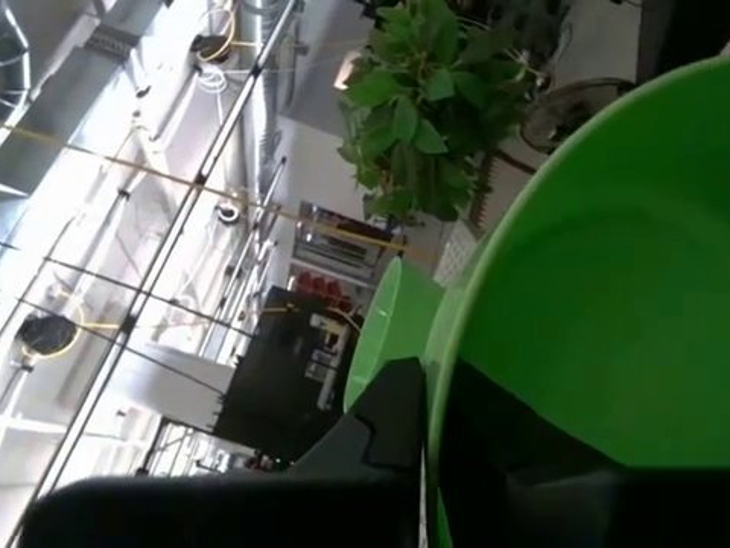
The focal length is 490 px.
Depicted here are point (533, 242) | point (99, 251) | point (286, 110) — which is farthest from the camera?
point (286, 110)

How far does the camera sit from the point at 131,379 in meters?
3.502

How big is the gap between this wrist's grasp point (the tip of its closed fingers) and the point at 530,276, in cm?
3.9

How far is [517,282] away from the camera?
12.4 centimetres

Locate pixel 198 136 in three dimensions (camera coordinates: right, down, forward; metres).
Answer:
(-1.257, -1.040, 3.732)

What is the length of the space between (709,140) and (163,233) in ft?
13.369

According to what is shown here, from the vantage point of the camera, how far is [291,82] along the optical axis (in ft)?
15.292

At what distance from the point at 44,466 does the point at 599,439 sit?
4080 millimetres

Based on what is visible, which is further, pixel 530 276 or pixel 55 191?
pixel 55 191

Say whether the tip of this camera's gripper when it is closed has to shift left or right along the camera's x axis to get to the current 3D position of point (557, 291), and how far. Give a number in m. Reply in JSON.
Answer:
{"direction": "right", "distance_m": 0.039}

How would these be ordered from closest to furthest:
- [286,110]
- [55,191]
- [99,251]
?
1. [55,191]
2. [99,251]
3. [286,110]

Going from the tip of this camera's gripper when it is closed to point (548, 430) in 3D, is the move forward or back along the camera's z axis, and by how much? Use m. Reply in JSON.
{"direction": "back", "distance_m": 0.042}

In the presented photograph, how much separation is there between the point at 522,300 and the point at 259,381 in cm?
277.2

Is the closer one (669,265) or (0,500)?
(669,265)

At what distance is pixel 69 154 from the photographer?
2481mm

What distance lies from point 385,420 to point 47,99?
299.9 cm

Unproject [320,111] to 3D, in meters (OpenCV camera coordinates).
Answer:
(-0.422, -1.527, 4.659)

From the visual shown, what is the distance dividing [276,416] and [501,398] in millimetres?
2832

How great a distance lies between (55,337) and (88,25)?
68.16 inches

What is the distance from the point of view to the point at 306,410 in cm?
277.5

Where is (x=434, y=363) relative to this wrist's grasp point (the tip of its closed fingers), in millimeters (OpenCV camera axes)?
(1, -4, -19)

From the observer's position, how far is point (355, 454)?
0.203ft

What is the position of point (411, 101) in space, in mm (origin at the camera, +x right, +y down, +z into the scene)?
(40, -148, 422)

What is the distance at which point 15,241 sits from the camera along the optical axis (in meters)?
2.412

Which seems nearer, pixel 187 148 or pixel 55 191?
pixel 55 191

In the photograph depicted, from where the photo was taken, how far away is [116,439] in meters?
3.557

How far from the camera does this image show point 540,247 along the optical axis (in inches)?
4.85
